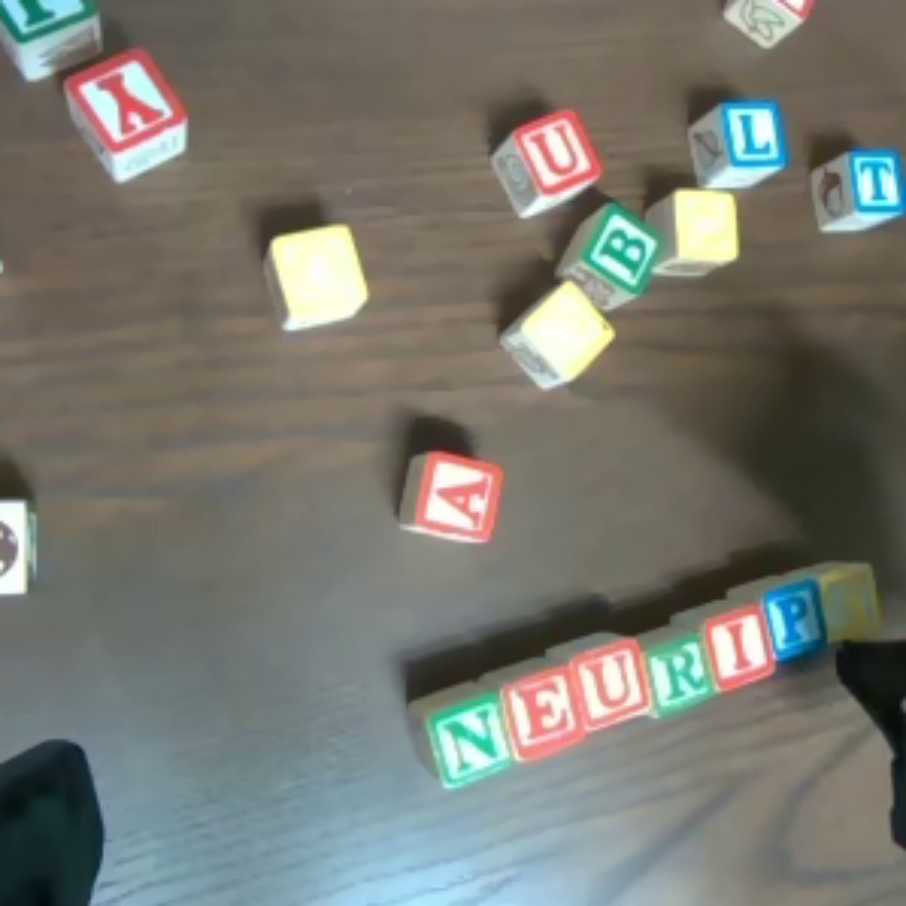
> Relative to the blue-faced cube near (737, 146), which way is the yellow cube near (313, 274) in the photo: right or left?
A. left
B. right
A. left
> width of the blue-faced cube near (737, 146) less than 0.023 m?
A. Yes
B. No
B. No
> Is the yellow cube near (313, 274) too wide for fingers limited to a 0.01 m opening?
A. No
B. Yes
B. Yes
